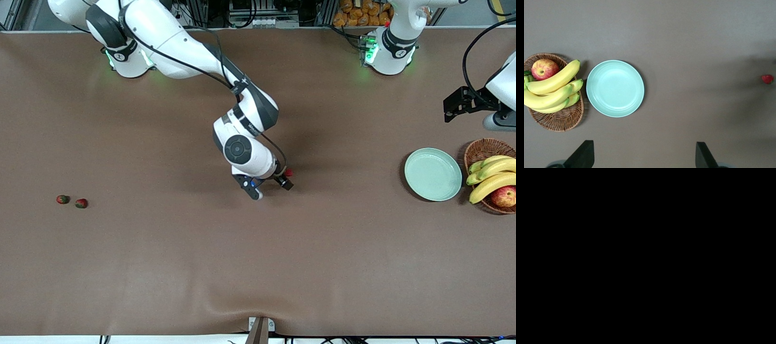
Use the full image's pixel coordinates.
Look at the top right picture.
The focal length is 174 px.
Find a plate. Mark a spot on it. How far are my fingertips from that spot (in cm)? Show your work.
Where the fingertips would meet: pixel (645, 151), depth ~ 16.4 cm
Plate: pixel (615, 89), depth ~ 60.5 cm
Forward = object depth - fingertip depth = 60.5 - 16.4 = 44.1 cm
Right of the fingertips ~ -12.9 cm
Down from the fingertips ~ -5.1 cm
Straight-line distance = sqrt(forward**2 + right**2 + down**2) = sqrt(44.1**2 + (-12.9)**2 + (-5.1)**2) = 46.2 cm
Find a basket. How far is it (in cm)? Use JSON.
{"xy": [558, 119], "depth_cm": 62.8}
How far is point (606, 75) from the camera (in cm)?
59.6
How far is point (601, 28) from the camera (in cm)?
56.7
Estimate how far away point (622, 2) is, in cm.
54.8
